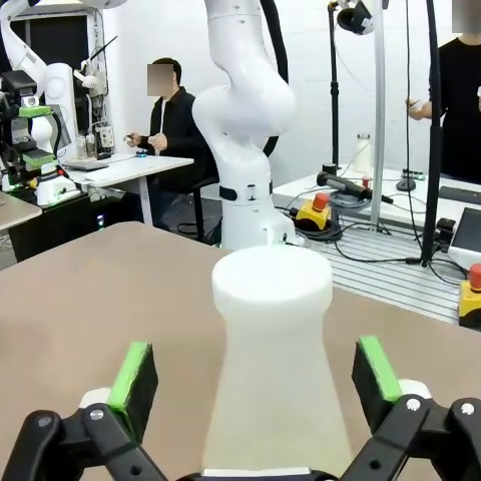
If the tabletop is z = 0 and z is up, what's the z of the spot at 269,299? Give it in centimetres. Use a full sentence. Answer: Relative to the tabletop, the height of the spot at 269,299 is 17.0 cm.
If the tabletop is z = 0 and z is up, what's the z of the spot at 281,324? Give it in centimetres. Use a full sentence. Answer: The spot at 281,324 is 15.9 cm above the tabletop.
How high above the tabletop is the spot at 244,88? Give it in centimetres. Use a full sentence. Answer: Measured up from the tabletop, the spot at 244,88 is at 25.2 cm.
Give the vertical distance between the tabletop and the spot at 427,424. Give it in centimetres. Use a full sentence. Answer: Relative to the tabletop, the height of the spot at 427,424 is 15.5 cm.
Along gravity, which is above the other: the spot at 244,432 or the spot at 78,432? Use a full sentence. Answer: The one that's higher is the spot at 78,432.
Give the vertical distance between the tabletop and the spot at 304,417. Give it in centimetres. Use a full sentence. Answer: Measured up from the tabletop, the spot at 304,417 is at 10.4 cm.
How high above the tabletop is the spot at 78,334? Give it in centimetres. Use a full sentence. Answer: Relative to the tabletop, the height of the spot at 78,334 is 0.0 cm.
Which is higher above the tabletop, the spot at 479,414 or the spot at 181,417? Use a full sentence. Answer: Of the spot at 479,414 and the spot at 181,417, the spot at 479,414 is higher.
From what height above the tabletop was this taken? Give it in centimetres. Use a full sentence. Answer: The camera is 24.2 cm above the tabletop.
